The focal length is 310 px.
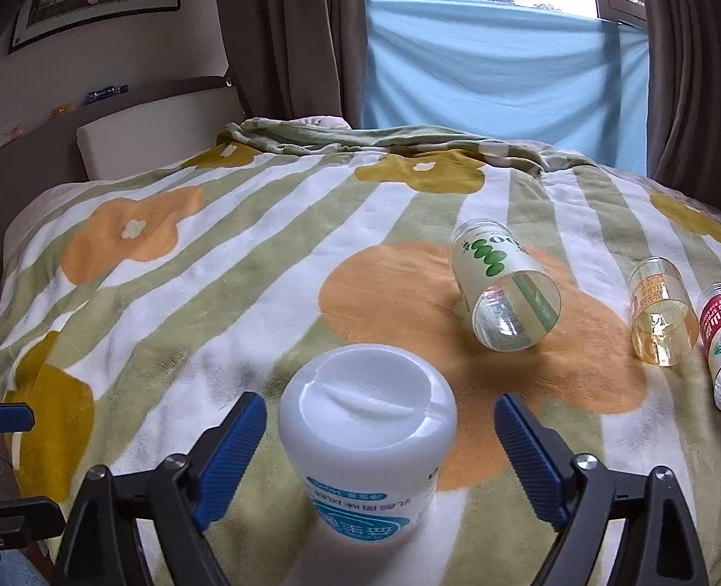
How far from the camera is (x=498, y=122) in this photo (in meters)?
0.908

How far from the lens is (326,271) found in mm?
301

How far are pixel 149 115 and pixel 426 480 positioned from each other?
1.149 metres

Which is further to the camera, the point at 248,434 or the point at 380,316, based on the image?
the point at 380,316

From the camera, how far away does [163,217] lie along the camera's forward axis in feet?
1.477

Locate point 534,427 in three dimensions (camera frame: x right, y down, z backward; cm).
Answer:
(5.0, 3.9, -7.4)

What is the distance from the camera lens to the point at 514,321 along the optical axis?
0.590ft

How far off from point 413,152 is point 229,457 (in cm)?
68.6

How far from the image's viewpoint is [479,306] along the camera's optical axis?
6.99 inches

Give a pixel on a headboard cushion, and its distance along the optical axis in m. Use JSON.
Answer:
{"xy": [160, 134], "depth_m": 0.767}

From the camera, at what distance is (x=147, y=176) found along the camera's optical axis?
2.009ft

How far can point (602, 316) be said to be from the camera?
7.73 inches

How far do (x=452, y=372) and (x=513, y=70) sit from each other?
112.1 cm

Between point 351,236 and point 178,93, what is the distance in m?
1.031

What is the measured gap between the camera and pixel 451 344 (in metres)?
0.204

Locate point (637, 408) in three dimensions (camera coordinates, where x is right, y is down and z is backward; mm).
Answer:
(169, 68, -124)

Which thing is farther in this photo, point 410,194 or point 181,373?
point 410,194

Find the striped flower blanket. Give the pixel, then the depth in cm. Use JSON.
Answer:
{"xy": [256, 281], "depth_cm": 29.6}

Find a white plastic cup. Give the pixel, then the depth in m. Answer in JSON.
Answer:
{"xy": [368, 438], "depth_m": 0.080}

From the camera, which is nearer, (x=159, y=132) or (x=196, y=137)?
(x=159, y=132)
